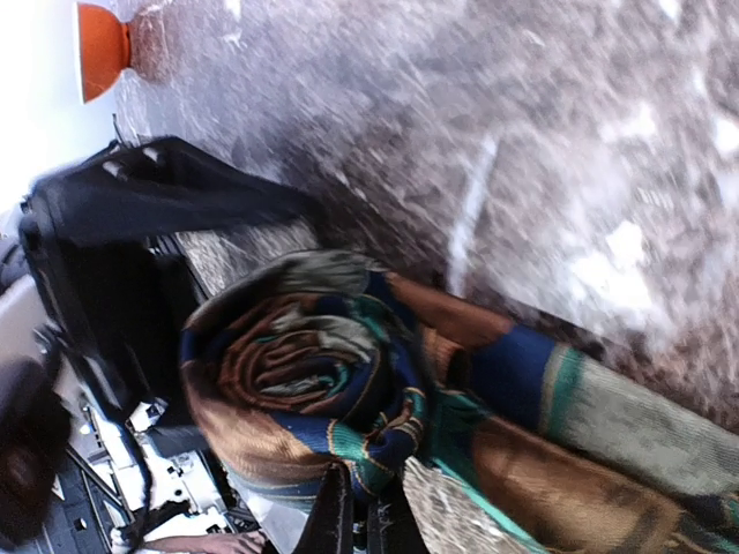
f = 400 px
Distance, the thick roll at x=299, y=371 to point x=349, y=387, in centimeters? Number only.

1.3

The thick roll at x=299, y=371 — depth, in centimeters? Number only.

8.9

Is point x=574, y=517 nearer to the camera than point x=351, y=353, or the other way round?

point x=574, y=517

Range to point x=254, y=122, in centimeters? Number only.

14.2

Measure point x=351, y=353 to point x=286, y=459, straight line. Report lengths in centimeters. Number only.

2.8

